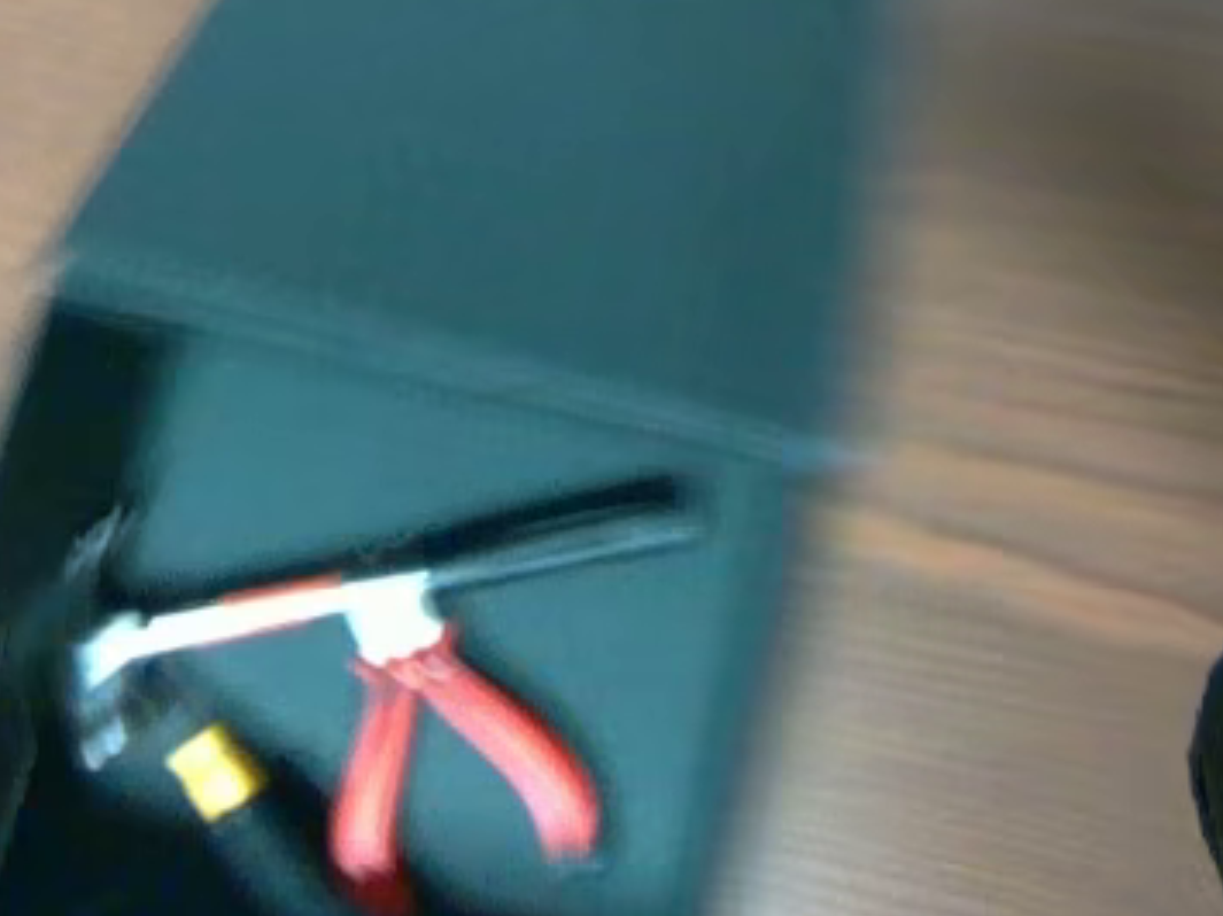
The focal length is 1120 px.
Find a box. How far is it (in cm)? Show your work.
Position in the image: (466, 229)
Endpoints: (96, 190), (836, 396)
Span in the image = sqrt((836 - 96)**2 + (396 - 190)**2) = 768 px
Physical span ~ 19.7 cm
Distance from the camera = focal length * physical span / span in the image = 1120 * 19.7 / 768 = 28.7 cm
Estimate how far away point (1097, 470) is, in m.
0.331
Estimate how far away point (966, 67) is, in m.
0.349
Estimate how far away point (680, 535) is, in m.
0.335
